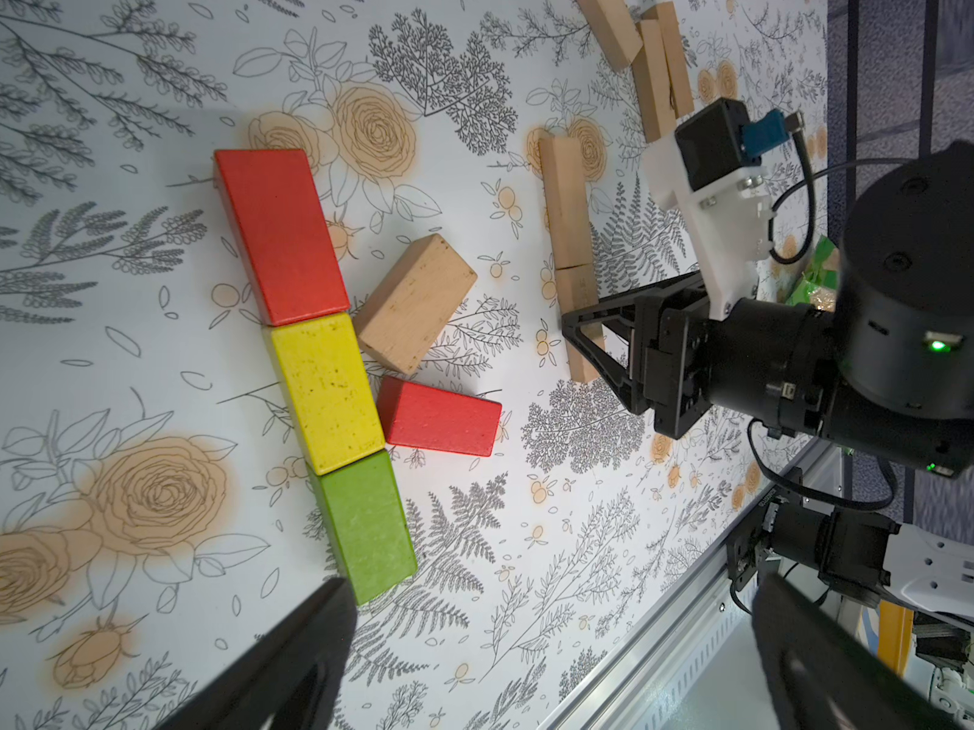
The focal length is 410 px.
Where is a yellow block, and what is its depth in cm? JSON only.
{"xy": [312, 348], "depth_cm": 16.4}
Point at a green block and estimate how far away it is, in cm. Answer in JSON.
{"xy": [357, 493], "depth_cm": 17.9}
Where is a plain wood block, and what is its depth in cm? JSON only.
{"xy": [402, 317], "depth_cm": 18.6}
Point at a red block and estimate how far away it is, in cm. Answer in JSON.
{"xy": [263, 178], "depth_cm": 15.0}
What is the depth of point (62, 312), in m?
0.141
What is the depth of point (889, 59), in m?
0.571
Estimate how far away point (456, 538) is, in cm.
24.6
